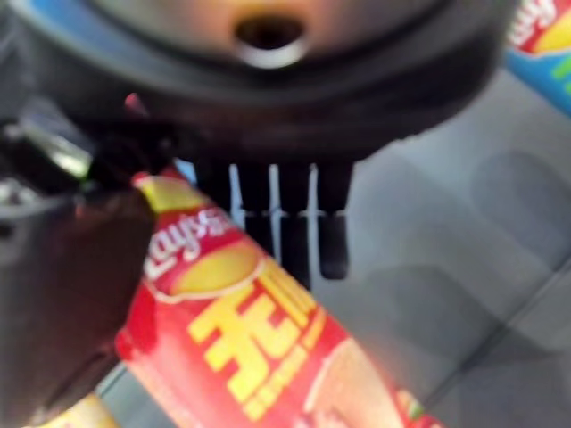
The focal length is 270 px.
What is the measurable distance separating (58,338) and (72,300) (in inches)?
0.52

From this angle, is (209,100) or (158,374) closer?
(209,100)

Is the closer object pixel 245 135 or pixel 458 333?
pixel 245 135

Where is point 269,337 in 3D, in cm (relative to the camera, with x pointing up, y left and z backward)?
(-3.1, 0.4, -7.3)

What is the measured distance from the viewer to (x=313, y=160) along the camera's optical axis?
0.249ft

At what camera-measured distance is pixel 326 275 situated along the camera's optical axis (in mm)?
117

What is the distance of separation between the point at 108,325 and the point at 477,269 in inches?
10.23

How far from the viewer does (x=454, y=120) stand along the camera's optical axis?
24.7 centimetres

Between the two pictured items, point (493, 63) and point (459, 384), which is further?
point (459, 384)

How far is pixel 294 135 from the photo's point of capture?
6.1 centimetres

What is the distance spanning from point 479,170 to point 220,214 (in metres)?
0.245

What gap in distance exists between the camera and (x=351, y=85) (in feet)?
0.158

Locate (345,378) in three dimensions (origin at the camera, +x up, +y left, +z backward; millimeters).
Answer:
(-43, -17, -74)

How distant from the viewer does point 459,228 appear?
23.3cm

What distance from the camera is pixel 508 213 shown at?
227 mm

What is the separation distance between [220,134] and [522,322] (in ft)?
0.851

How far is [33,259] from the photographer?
0.051 metres
